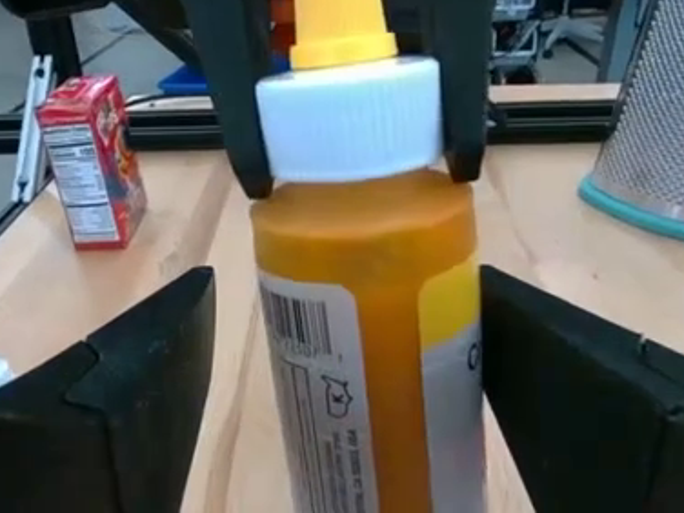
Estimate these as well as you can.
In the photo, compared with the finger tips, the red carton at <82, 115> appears higher.
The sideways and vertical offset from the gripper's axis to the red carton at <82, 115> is 14.9 cm left and 4.0 cm down.
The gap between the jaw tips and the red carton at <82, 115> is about 34.2 cm.
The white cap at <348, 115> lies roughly 4.2 cm from the fingertips.
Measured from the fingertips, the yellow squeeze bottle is 3.3 cm away.
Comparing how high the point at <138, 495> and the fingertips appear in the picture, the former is lower.
